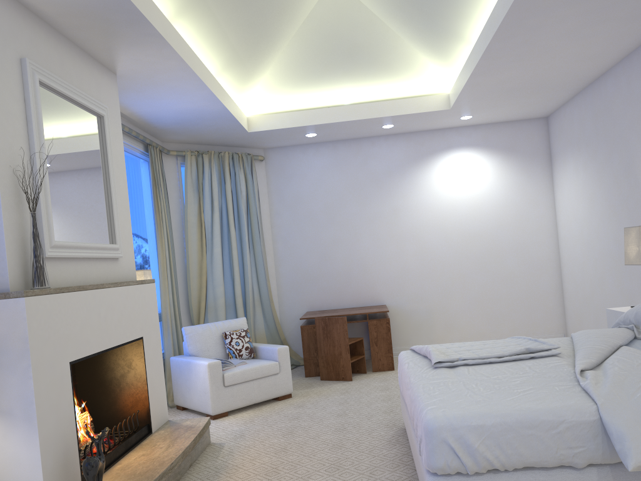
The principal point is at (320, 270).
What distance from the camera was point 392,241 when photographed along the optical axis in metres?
6.26

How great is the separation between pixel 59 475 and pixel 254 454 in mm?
1249

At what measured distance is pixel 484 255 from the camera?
619cm

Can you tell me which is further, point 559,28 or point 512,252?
point 512,252

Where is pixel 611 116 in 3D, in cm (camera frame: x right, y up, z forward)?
(242, 128, 462)

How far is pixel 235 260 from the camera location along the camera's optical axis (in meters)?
5.89

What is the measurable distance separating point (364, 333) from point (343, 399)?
1.82 meters

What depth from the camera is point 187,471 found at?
10.6ft

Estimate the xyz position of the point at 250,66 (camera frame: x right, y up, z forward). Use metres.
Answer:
(-0.61, 1.79, 4.86)

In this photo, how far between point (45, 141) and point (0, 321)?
3.11 ft

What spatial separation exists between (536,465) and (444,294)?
13.9ft

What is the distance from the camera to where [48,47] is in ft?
9.38

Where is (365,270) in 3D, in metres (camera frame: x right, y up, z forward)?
(0.51, -0.01, 6.29)

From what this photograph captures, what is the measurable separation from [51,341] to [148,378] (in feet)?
3.59

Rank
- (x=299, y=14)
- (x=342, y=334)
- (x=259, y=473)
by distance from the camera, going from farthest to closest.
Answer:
(x=342, y=334) → (x=299, y=14) → (x=259, y=473)

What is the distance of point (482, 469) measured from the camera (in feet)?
6.82

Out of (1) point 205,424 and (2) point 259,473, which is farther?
(1) point 205,424

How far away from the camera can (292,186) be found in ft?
20.8

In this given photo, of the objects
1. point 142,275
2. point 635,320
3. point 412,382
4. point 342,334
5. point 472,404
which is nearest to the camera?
point 472,404

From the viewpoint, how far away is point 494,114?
574 centimetres

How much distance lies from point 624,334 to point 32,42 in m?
3.55

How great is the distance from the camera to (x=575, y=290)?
576 centimetres

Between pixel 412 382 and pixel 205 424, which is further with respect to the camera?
pixel 205 424
